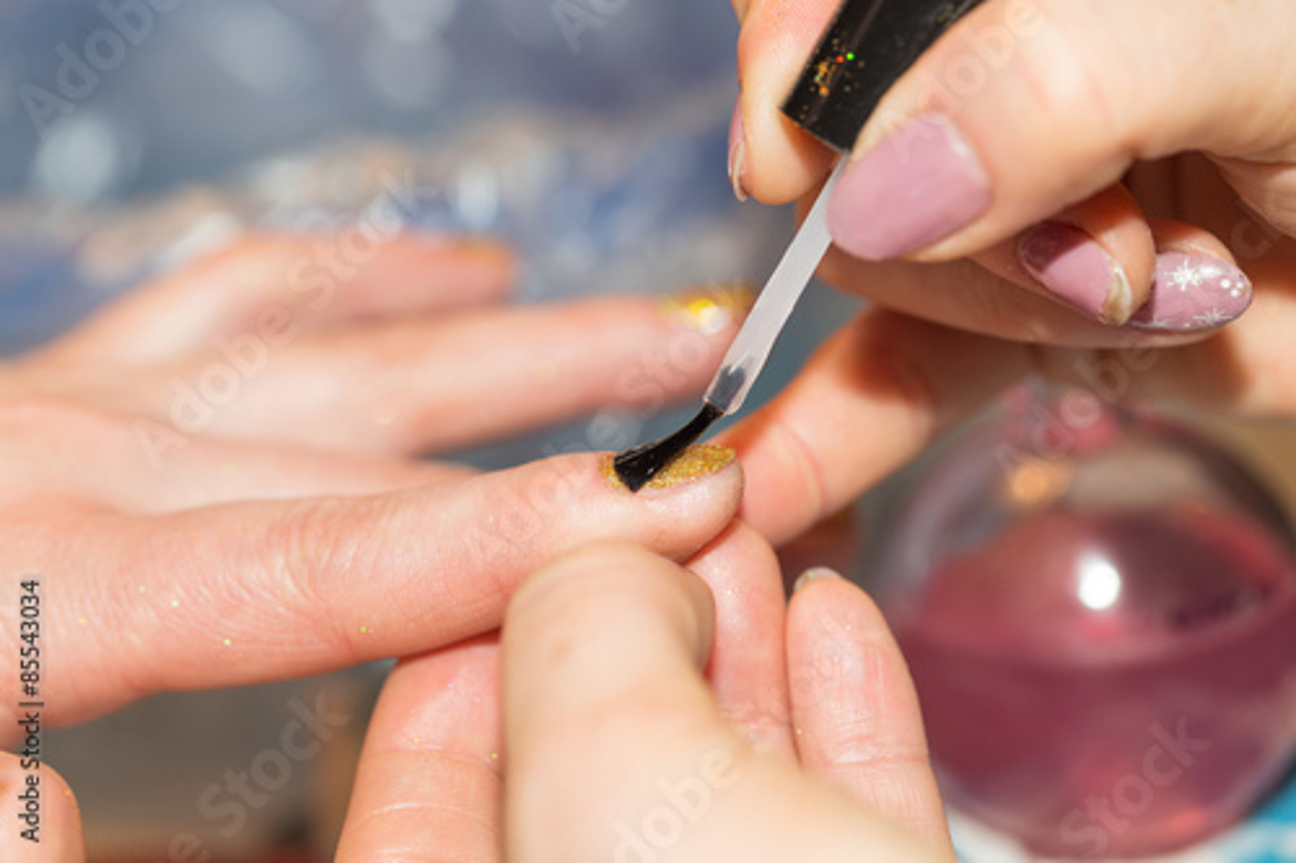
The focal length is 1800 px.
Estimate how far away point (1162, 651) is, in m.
0.22
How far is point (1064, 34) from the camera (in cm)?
14.8
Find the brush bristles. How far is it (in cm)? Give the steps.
Location: (662, 449)
Edges: (618, 478), (719, 410)
Size in the image = √((719 − 618)² + (478 − 410)²) = 122 px
Physical size ≈ 1.2 cm
Distance from the camera = focal length × physical size ÷ size in the image = 1800 × 1.2 ÷ 122 = 17.7 cm
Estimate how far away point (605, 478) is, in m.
0.18
